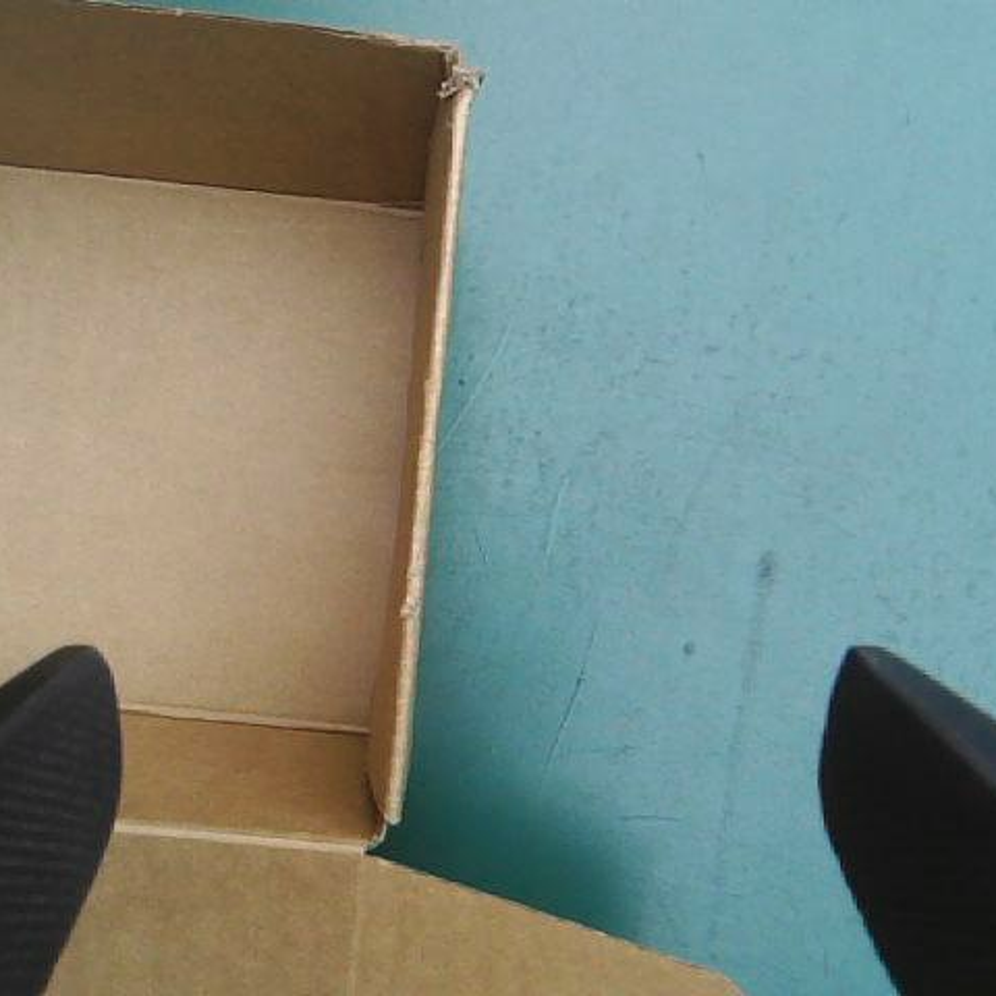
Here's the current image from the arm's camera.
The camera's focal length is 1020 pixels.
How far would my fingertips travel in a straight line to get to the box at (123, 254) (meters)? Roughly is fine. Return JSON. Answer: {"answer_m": 0.27}
